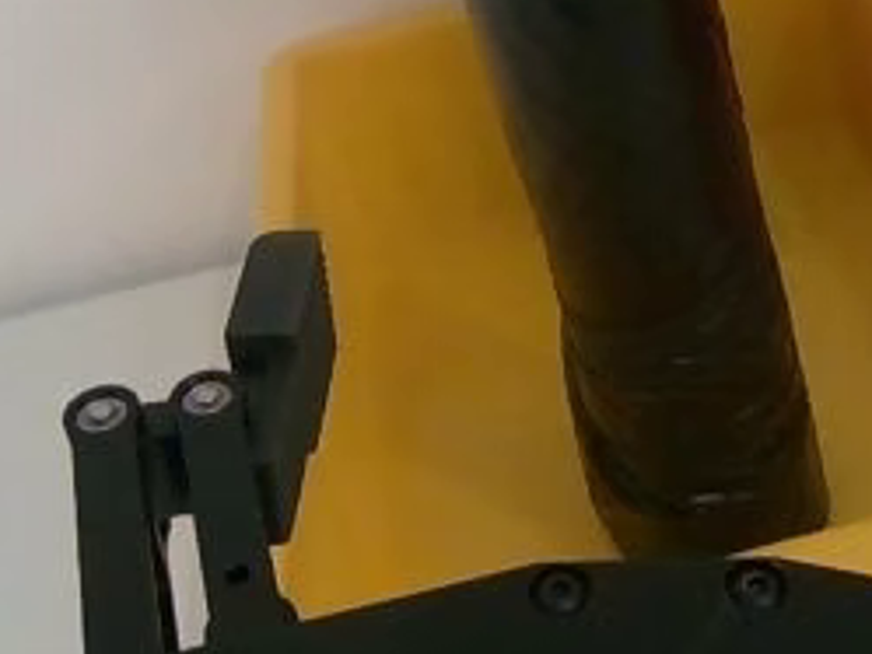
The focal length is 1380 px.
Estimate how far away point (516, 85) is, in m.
0.238
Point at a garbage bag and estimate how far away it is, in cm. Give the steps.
Location: (639, 194)
Endpoints: (535, 208), (748, 152)
Size in the image = sqrt((748 - 535)^2 + (208 - 152)^2) = 220 px
Real size: about 4.1 cm
Distance = focal length * real size / size in the image = 1380 * 4.1 / 220 = 25.7 cm
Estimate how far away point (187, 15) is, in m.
0.419
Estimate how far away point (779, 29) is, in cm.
43.0
